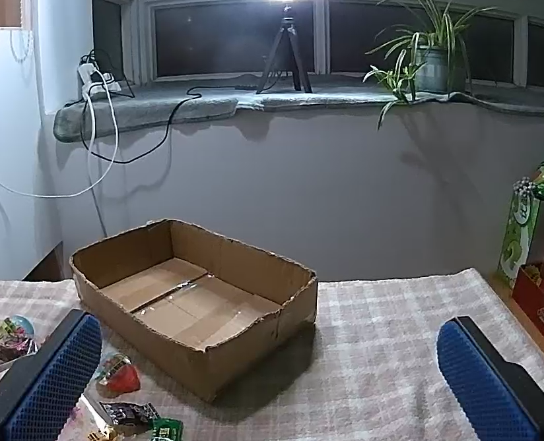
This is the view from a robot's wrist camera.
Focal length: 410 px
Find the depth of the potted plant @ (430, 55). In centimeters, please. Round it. About 73 centimeters
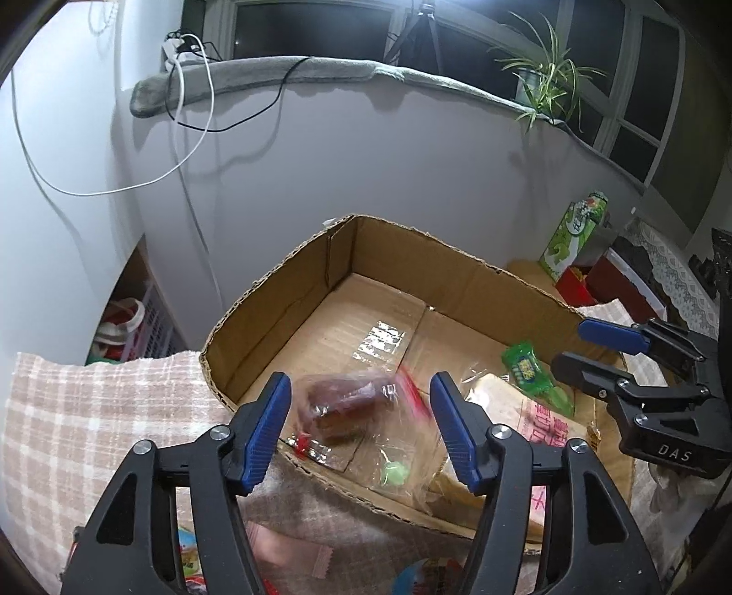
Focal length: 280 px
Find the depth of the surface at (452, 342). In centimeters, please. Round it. About 22 centimeters
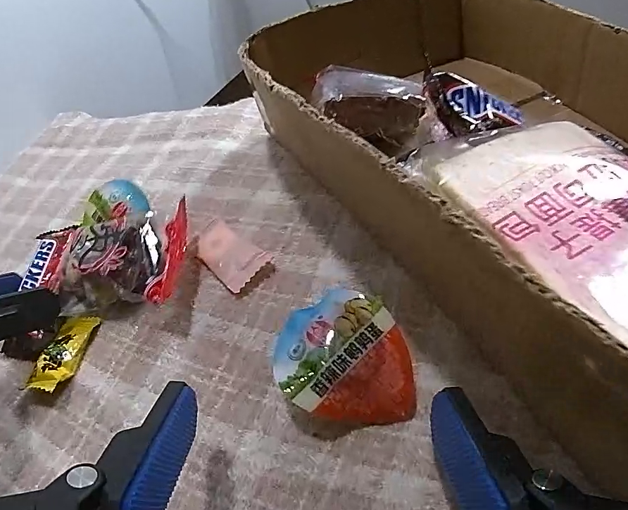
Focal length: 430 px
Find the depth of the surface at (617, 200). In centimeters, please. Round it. About 11 centimeters
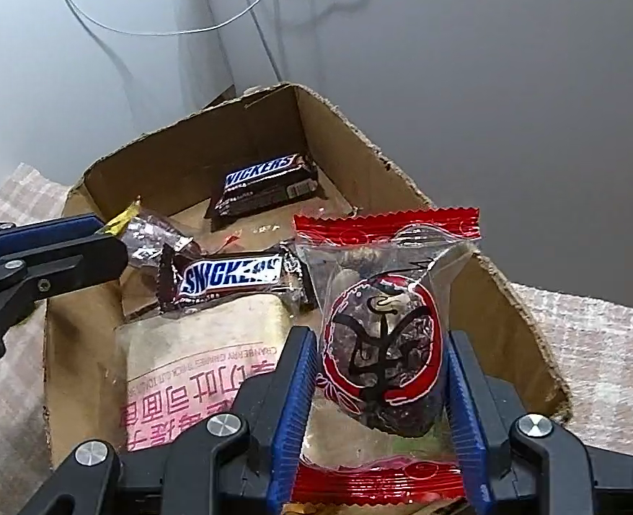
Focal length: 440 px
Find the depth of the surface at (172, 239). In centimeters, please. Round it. About 23 centimeters
